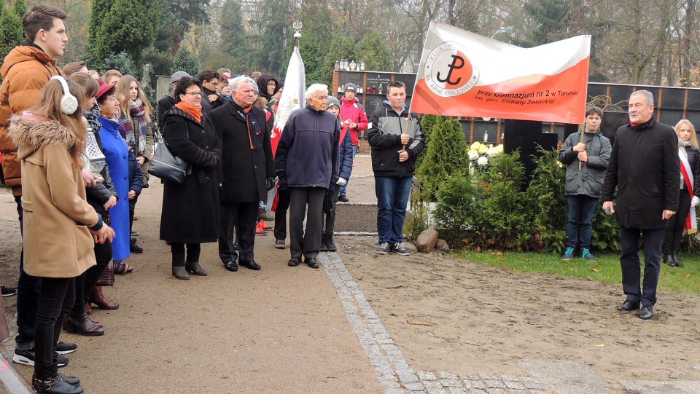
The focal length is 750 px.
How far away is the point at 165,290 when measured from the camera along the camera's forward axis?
680 centimetres

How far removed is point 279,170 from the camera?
812cm

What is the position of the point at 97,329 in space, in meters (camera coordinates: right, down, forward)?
(-1.82, 0.96, 5.41)

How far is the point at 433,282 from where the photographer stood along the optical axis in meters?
7.79

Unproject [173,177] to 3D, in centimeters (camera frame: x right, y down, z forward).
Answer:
(-162, -18, 688)

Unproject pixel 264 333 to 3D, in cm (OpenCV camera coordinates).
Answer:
(-64, 103, 564)

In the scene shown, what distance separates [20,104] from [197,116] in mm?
2173

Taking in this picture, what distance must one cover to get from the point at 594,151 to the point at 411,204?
8.23ft

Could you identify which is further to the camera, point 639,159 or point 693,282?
point 693,282

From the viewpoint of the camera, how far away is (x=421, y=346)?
555 centimetres

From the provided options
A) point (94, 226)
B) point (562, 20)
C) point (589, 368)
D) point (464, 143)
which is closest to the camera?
point (94, 226)

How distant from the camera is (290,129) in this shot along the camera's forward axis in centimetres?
802

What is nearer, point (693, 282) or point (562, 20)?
point (693, 282)

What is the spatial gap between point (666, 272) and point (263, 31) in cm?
5437

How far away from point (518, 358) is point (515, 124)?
5.10m

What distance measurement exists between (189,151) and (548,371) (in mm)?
3679

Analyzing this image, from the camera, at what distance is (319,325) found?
19.4 feet

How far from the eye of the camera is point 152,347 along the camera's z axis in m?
5.20

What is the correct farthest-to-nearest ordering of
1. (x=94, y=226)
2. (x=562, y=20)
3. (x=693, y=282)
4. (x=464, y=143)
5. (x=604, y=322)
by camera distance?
(x=562, y=20), (x=464, y=143), (x=693, y=282), (x=604, y=322), (x=94, y=226)

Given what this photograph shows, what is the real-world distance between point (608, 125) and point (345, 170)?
4.12 meters

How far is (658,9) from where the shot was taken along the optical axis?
33.6 m

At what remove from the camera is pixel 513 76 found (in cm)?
878

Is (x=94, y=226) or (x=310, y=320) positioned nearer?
(x=94, y=226)
